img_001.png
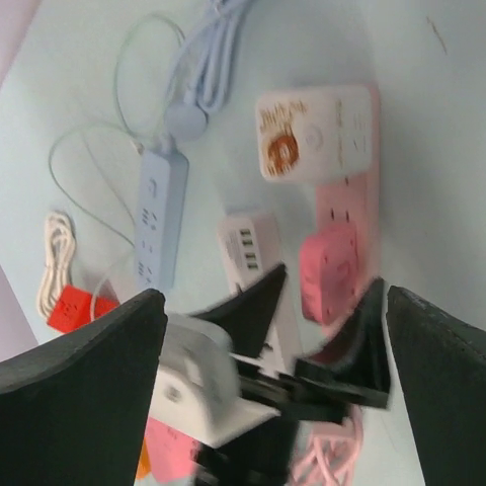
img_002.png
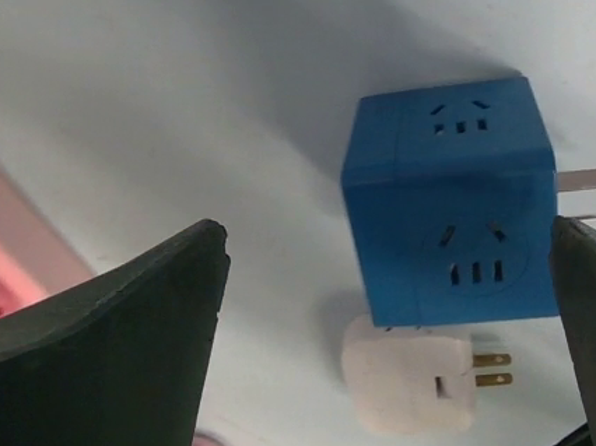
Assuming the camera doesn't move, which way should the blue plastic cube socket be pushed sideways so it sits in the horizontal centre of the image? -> left
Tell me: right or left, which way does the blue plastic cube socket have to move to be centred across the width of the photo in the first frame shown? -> right
